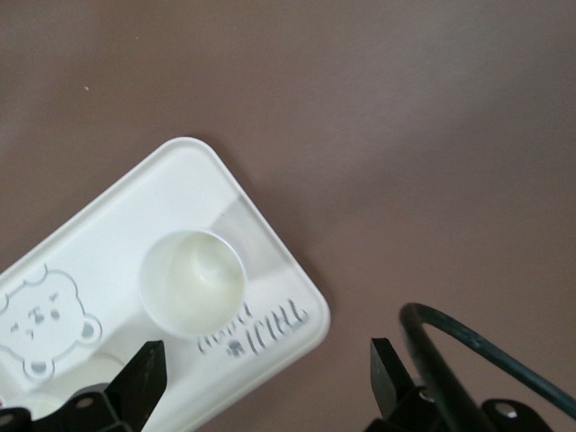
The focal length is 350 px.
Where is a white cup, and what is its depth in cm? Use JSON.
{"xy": [193, 274], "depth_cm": 31.9}
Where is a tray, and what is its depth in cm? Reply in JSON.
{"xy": [73, 314], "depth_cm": 33.2}
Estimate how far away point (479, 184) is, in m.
0.303
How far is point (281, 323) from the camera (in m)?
0.320
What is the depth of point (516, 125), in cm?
29.7
